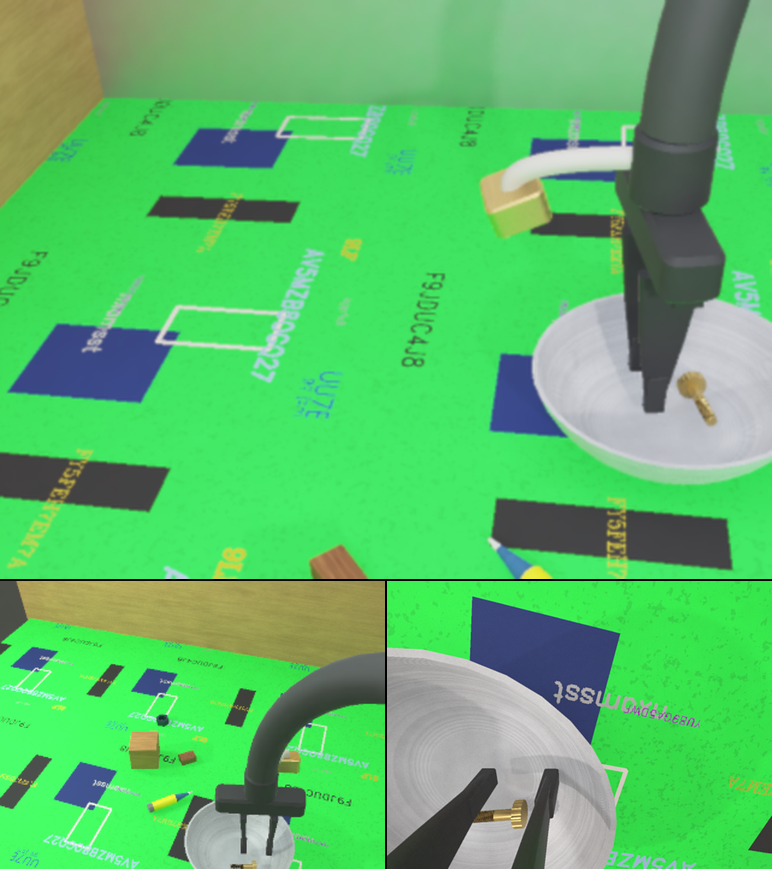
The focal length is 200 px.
How far off is the bolt at pixel (x=513, y=814) from whoever took this picture (m)? Tell me briefly. 0.137 meters or so.
How far off is pixel (x=609, y=590) from whoever took this picture (m)? Tell me briefly. 0.112 meters or so.
How far off is the bowl at pixel (x=498, y=733) from whoever took this picture (m)? Tell me briefly. 0.135 meters or so.
How far off is pixel (x=530, y=675) from whoever took this picture (m)? Tell me briefly. 0.127 meters or so.
How far off is pixel (x=512, y=609) from whoever took this picture (m)? Tell me briefly. 0.114 meters or so.
How far off is pixel (x=618, y=841) from whoever took this picture (m)? Tell me briefly. 0.177 meters or so.
What's farther from the viewpoint: pixel (x=616, y=738) or pixel (x=755, y=820)? Tell me briefly. Looks like pixel (x=755, y=820).
Depth estimate for pixel (x=747, y=775), please. (in m) Answer in a sentence. It's 0.157 meters away.
